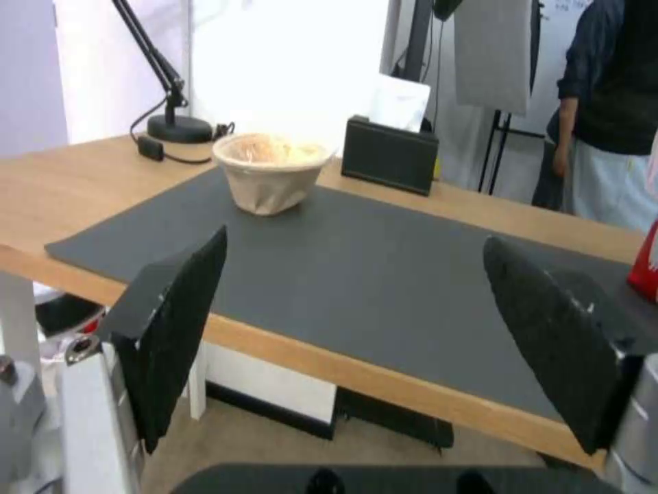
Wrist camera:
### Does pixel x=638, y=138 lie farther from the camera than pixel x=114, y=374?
yes

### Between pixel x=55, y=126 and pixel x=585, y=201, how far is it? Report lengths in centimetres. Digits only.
176.7

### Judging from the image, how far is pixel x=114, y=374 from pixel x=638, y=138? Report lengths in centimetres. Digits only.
148.5

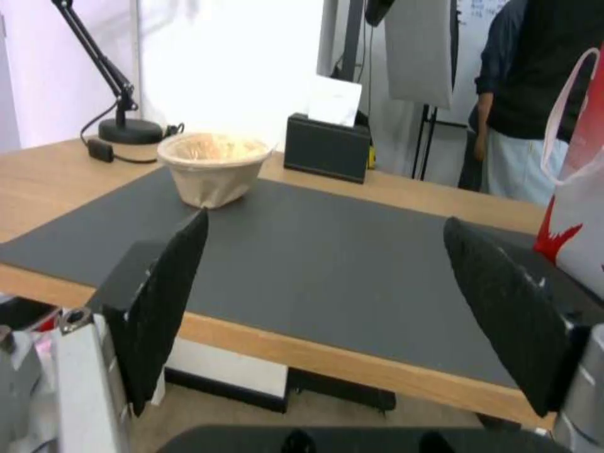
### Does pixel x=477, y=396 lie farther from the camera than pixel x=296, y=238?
no

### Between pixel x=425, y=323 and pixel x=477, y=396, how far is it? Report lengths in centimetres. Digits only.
7.2

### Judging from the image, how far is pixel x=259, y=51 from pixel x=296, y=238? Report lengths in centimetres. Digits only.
54.5

